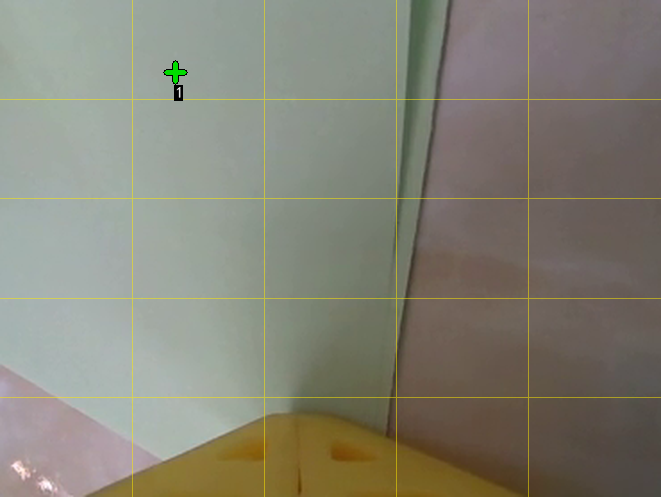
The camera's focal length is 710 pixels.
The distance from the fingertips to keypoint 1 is five centimetres.
